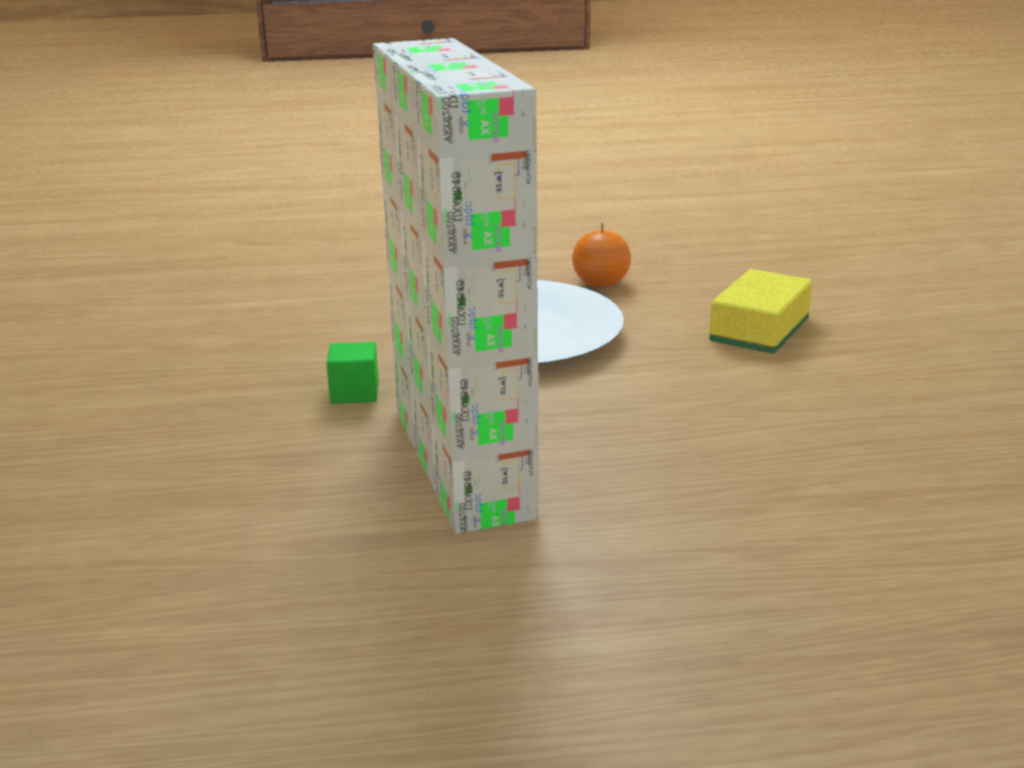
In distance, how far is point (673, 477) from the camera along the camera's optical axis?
852mm

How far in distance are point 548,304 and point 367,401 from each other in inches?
9.97

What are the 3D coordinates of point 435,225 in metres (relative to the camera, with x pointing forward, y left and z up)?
(0.709, 0.047, 0.097)

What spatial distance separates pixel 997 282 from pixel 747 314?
13.11 inches

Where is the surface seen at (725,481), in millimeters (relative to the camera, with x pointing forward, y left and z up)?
(845, -156, -71)

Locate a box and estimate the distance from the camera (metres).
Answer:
[463,273], 0.708 metres

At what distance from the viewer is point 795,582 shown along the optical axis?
0.73m

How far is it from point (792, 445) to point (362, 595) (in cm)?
36.3

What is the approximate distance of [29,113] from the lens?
6.545 feet

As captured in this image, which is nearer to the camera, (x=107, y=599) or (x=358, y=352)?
(x=107, y=599)

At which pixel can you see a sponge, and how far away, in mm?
(760, 310), 1036 mm

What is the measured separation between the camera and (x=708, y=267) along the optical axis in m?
1.25

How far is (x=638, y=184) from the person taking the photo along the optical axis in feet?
5.07

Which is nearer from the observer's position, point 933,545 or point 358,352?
point 933,545

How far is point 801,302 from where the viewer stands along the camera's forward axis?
108.4 cm

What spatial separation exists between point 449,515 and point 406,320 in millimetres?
151

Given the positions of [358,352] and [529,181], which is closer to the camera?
[529,181]

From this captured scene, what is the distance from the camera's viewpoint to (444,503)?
81.0 centimetres

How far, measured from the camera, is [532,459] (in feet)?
2.56
